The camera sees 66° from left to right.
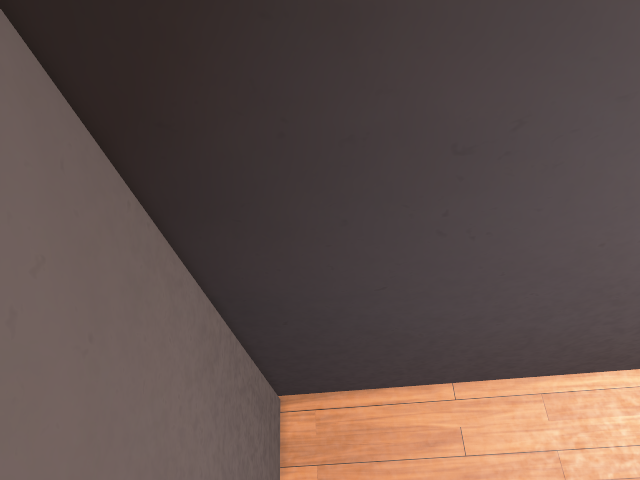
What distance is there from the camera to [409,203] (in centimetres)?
133.6

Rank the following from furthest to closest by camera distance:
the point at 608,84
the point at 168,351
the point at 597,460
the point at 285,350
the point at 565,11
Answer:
the point at 597,460 → the point at 285,350 → the point at 168,351 → the point at 608,84 → the point at 565,11

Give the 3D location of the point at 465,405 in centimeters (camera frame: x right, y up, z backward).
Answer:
(77.0, -87.6, -263.1)

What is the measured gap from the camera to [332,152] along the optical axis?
3.807 feet

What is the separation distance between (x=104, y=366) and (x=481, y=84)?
3.156 feet

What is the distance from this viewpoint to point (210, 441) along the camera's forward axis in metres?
1.59

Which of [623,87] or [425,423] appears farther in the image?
[425,423]

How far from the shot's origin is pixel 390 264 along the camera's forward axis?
160.5 centimetres

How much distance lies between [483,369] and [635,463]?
0.81 meters

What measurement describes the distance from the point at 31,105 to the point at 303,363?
1.75 metres

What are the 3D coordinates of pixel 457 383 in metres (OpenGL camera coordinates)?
(0.746, -0.779, -2.698)

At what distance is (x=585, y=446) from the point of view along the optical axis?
2454mm

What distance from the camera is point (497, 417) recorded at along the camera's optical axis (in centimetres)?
257.8

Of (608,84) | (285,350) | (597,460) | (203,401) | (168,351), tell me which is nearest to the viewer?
(608,84)

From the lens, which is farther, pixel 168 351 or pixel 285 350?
pixel 285 350

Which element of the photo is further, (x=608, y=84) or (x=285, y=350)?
(x=285, y=350)

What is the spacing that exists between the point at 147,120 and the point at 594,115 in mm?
971

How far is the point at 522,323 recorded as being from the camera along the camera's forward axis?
2049 mm

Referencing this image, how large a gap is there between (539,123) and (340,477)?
207.2cm

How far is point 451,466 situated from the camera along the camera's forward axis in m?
2.48

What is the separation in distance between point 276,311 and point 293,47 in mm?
1140

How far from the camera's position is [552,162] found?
3.996ft

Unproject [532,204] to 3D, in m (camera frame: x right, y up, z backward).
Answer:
(0.581, 0.097, -1.360)
